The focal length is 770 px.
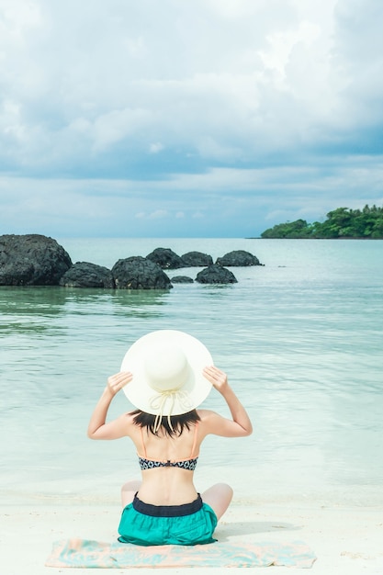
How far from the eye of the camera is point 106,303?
2192 centimetres

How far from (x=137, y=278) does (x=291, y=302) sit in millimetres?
5406

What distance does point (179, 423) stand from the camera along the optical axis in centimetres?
414

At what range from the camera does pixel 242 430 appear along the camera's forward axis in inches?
167

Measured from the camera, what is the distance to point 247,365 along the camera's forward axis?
1249cm

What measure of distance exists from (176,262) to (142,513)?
4141cm

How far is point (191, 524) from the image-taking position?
414 cm

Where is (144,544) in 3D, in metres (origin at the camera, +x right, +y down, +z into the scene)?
(-0.25, 1.38, 4.14)

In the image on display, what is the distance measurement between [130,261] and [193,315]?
23.8ft

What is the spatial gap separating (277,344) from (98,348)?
11.2ft

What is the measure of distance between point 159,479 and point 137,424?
32cm

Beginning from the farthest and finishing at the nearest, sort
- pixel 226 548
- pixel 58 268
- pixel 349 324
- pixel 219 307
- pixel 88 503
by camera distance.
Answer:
1. pixel 58 268
2. pixel 219 307
3. pixel 349 324
4. pixel 88 503
5. pixel 226 548

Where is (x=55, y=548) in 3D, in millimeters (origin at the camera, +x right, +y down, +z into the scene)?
(-706, 1358, 4012)

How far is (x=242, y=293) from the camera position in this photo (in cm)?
2714

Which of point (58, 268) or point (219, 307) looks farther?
point (58, 268)

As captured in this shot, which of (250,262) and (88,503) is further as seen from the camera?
(250,262)

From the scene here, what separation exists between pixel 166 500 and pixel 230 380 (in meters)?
7.03

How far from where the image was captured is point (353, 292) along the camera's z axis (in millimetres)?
29656

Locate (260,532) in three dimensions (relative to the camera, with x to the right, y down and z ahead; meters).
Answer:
(0.41, 1.47, 4.64)

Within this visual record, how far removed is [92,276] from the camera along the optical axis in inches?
1065

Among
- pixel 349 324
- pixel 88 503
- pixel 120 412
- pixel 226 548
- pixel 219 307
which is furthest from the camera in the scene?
pixel 219 307

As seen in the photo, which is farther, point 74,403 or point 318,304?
point 318,304

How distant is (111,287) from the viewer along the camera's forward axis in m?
26.8
